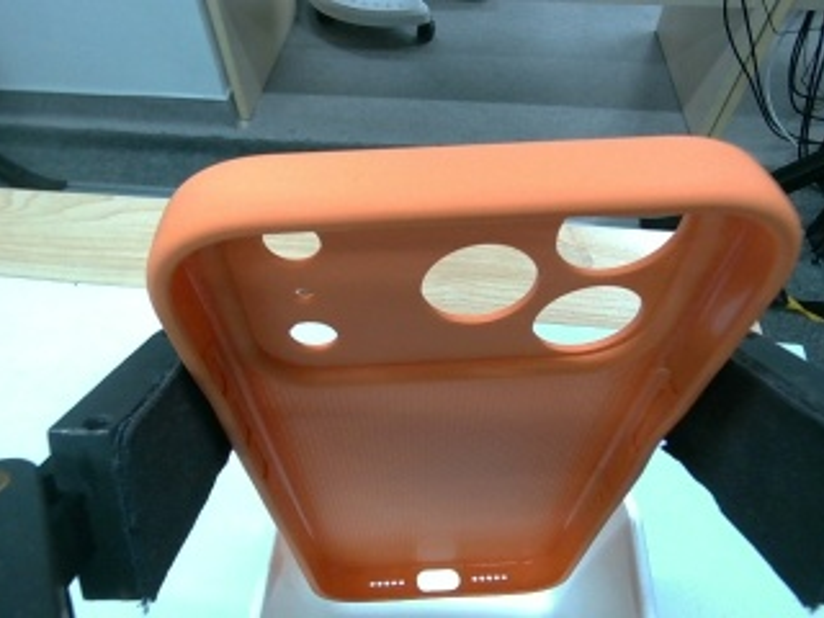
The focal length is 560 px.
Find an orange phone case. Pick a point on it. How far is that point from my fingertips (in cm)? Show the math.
Where the fingertips would meet: at (442, 341), depth: about 11.2 cm
Orange phone case: at (472, 387), depth: about 8.7 cm
Ahead = object depth - fingertip depth = 8.7 - 11.2 = -2.5 cm
Right of the fingertips: about 0.3 cm
Down from the fingertips: about 0.6 cm
Distance = sqrt(ahead^2 + right^2 + down^2) = sqrt((-2.5)^2 + 0.3^2 + 0.6^2) = 2.6 cm
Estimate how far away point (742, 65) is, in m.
1.166
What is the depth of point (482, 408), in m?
0.091
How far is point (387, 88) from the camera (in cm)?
157.3
